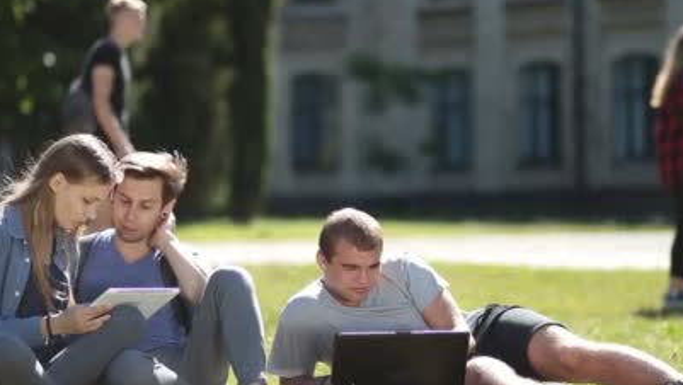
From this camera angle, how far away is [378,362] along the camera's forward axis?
18.8 m

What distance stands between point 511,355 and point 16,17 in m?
42.5

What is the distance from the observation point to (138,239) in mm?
18725

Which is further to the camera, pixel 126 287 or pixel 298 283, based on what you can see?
pixel 298 283

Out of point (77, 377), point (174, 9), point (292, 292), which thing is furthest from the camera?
point (174, 9)

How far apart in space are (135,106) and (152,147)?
2.30 m

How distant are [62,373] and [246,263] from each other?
949 inches

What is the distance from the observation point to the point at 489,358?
64.1ft

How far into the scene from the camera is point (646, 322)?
97.9 feet

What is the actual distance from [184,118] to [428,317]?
55.7 meters

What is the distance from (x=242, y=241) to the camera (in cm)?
5433

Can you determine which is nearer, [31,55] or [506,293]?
[506,293]

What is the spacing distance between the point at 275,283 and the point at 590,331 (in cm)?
804

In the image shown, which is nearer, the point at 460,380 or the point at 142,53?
the point at 460,380

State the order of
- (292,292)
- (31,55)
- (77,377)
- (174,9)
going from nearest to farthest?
(77,377), (292,292), (31,55), (174,9)

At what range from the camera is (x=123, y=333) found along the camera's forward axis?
58.6 ft

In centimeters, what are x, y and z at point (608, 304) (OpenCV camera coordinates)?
(197, 82, 3372)

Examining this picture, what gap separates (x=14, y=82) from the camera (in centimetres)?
6222

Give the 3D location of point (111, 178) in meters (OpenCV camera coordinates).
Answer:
(-0.88, -0.06, 17.53)

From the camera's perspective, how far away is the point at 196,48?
74.8 m

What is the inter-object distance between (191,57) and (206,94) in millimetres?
777

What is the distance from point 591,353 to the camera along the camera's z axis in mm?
19021

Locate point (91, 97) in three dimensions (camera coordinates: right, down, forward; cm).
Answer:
(-175, -66, 3209)
